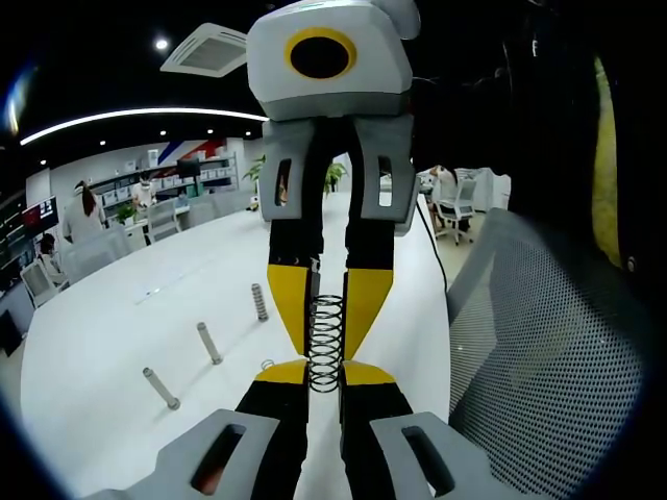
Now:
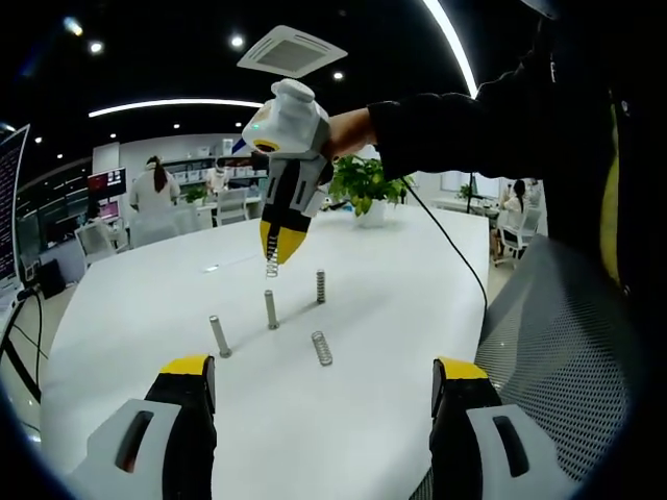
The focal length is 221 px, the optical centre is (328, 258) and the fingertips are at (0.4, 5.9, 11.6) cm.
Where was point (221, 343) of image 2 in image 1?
[165, 394]
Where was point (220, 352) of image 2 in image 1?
[168, 405]
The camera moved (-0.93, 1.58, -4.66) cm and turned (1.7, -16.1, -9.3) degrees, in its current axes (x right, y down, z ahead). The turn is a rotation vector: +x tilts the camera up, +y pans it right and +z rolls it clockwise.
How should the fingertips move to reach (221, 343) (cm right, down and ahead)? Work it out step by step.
In image 1: (165, 394)
Lens distortion: too large to triangulate
Depth by eye ~ 23.3 cm
Right of the camera ~ -13.1 cm
Down from the camera ~ 10.4 cm
From the fingertips = (right, down, depth) - fingertips = (-13.1, 10.4, 23.3) - (0.4, 5.9, 11.6) = (-13.5, 4.5, 11.7) cm
Between the fingers? no
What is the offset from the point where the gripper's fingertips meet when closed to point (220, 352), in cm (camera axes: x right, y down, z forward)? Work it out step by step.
In image 1: (168, 405)
Lens distortion: too large to triangulate
Depth by eye ~ 23.9 cm
Right of the camera ~ -13.8 cm
Down from the camera ~ 12.0 cm
From the fingertips = (right, down, depth) - fingertips = (-13.8, 12.0, 23.9) - (0.4, 5.9, 11.6) = (-14.2, 6.1, 12.3) cm
Between the fingers? no
